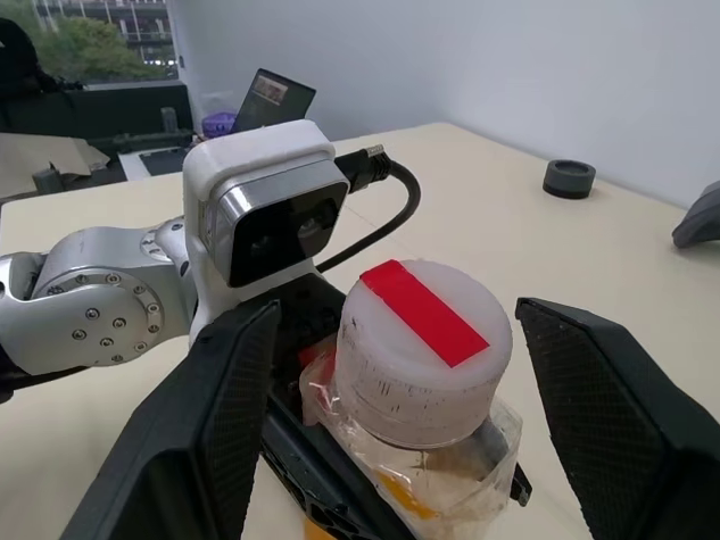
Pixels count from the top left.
Checking point (594, 183) against the cap at (424, 350), the farther from the camera turns out to be point (594, 183).
Point (170, 400) lies at roughly 6.4 cm from the camera.
The estimated depth of point (115, 313) from the camera is 19.2 cm.
Of point (344, 346) and point (585, 322), the one with the larger depth is point (344, 346).
Looking through the camera, point (101, 307) is about 18.9 cm away.
The camera's distance to point (548, 196) comes out to 62.3 cm.
The direct distance between the cap at (424, 350) and point (115, 313) works out to 15.6 cm.
